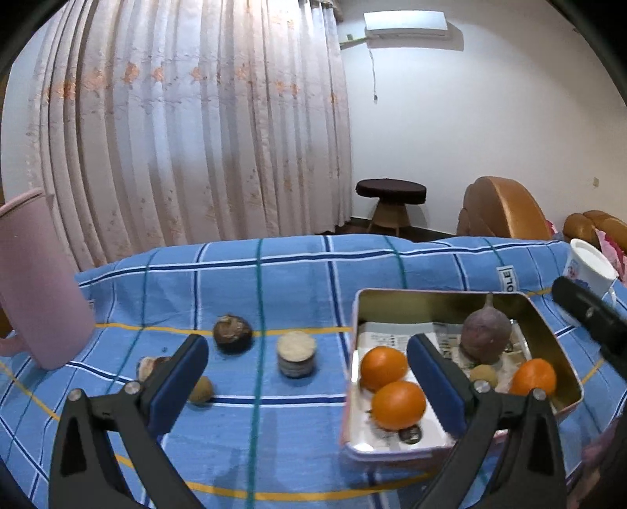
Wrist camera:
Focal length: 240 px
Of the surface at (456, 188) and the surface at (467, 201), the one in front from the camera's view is the surface at (467, 201).
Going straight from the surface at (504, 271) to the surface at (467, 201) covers 1747 mm.
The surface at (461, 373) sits 71 mm from the camera.
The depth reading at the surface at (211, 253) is 277 mm.
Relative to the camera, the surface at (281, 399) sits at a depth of 171 mm.
